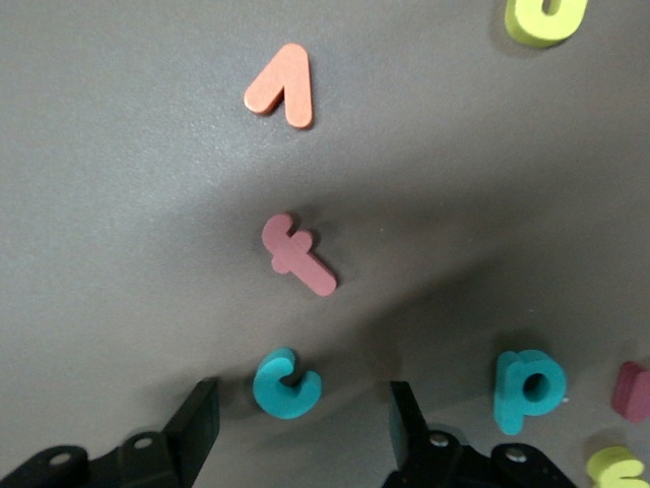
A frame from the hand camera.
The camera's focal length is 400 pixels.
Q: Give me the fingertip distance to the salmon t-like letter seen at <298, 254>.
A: 2.6 inches
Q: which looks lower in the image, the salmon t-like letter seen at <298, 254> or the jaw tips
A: the jaw tips
